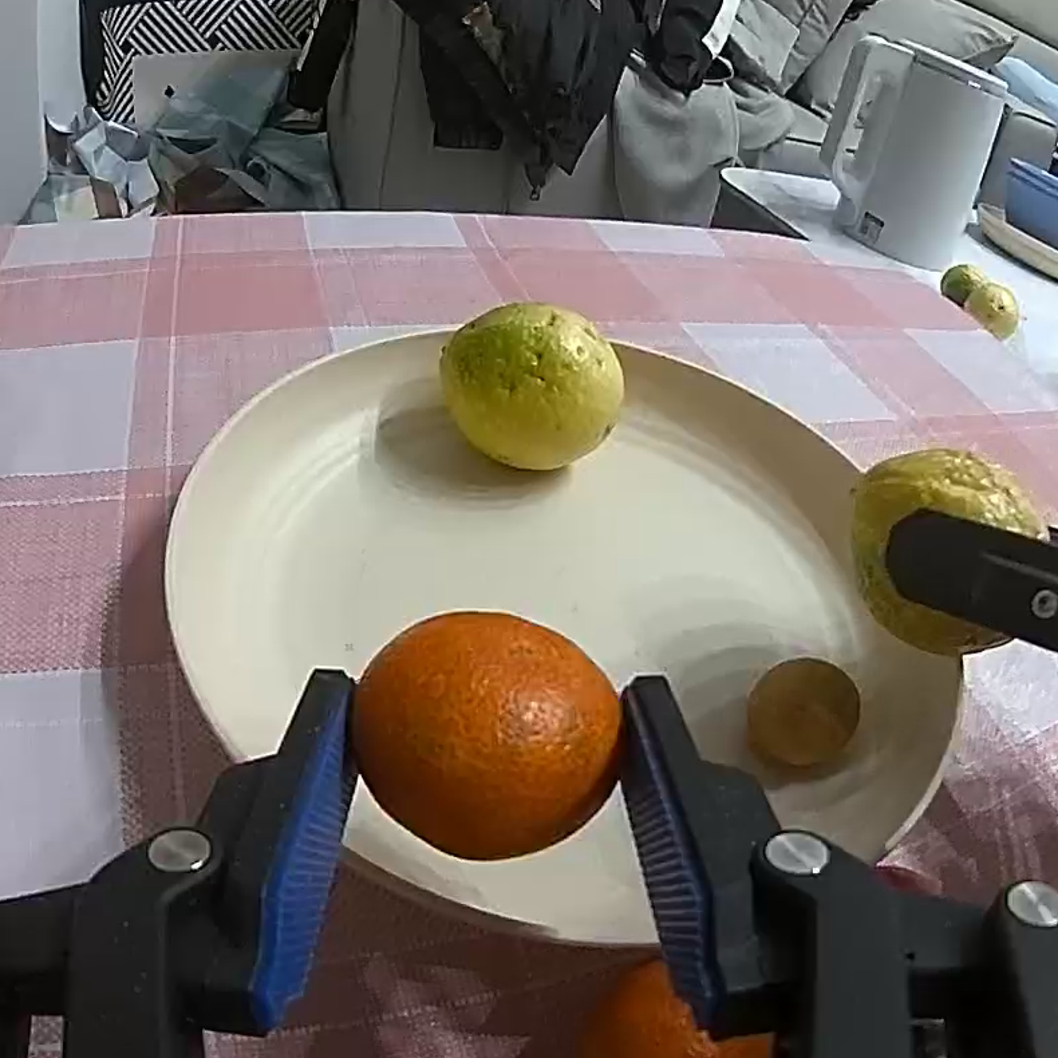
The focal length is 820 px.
What is the distance between the camera and the orange at (x=484, y=719) (inches)? 4 inches
check: width of the orange at (x=484, y=719) < 0.9 inches? Nope
